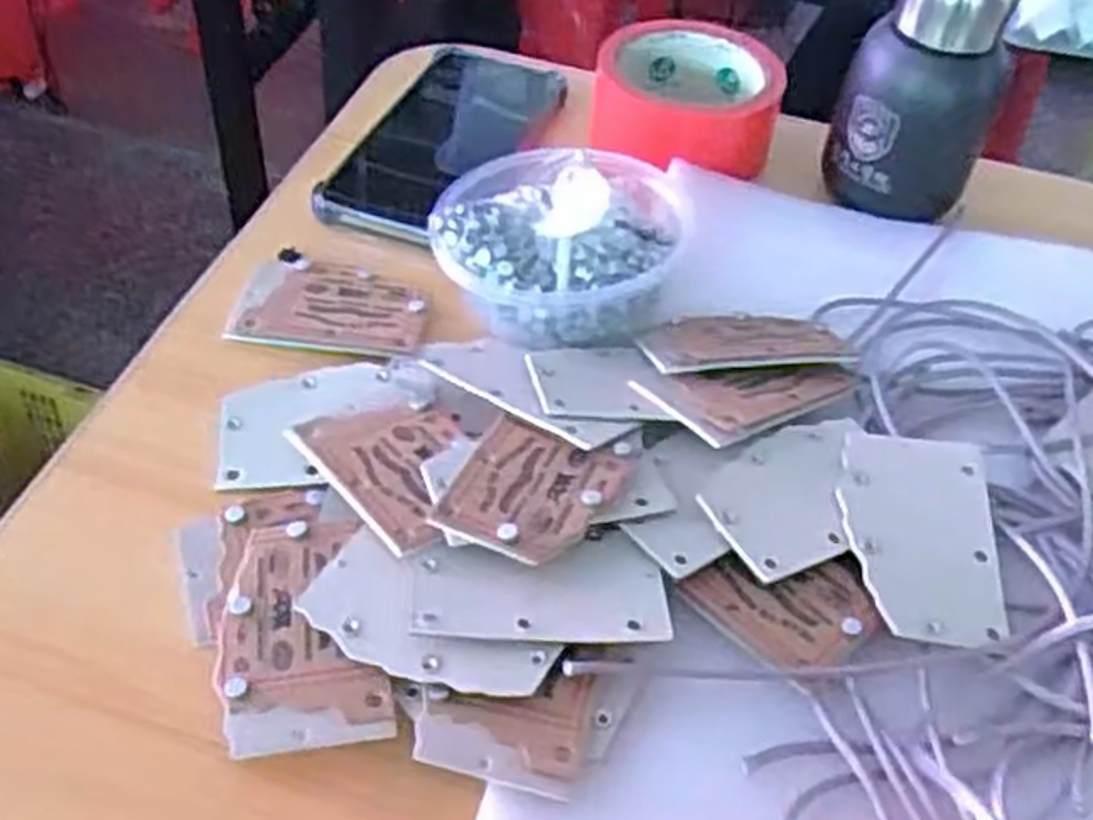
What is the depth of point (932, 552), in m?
0.398
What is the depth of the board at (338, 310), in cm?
49.3
